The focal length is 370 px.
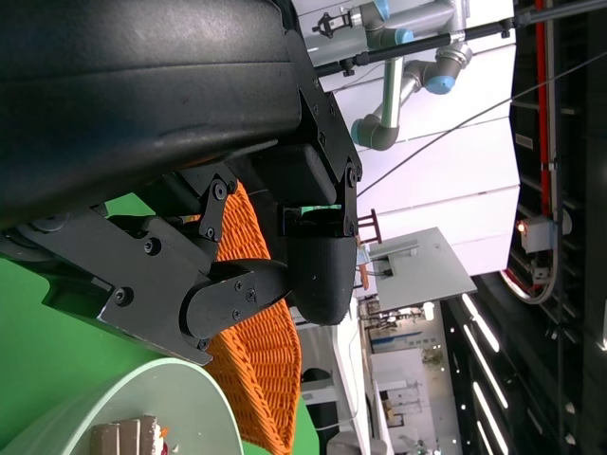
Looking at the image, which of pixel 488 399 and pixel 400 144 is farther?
pixel 488 399

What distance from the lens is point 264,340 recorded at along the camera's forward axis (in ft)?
1.77

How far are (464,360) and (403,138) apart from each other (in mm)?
4527

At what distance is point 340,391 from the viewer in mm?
1233

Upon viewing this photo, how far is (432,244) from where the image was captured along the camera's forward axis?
1.64m

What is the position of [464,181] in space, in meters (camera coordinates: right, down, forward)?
(0.848, -0.258, 2.026)

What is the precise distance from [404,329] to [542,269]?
2.03 meters

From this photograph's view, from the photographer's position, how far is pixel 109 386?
0.18 metres

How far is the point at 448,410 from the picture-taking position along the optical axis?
5.47 meters

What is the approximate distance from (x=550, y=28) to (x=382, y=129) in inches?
113.72

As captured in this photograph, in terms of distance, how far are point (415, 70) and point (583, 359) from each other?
4363mm

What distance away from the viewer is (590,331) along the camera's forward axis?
4018mm

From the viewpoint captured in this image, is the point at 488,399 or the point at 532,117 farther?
the point at 488,399

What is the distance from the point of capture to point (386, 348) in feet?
18.30

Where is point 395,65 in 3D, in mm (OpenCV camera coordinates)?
(315, -595, 1346)

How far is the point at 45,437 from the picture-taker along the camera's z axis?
162 millimetres

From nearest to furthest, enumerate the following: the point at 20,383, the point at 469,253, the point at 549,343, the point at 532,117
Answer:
the point at 20,383 < the point at 469,253 < the point at 532,117 < the point at 549,343

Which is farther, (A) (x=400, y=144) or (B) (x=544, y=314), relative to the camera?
(B) (x=544, y=314)

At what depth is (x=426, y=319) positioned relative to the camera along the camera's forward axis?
5391 mm

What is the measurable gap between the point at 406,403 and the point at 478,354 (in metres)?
1.28

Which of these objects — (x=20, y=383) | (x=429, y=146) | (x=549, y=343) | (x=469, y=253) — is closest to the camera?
(x=20, y=383)

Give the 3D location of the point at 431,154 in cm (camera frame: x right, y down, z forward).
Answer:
(65.9, -40.0, 200.9)

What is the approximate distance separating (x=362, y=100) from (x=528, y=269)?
4.36m
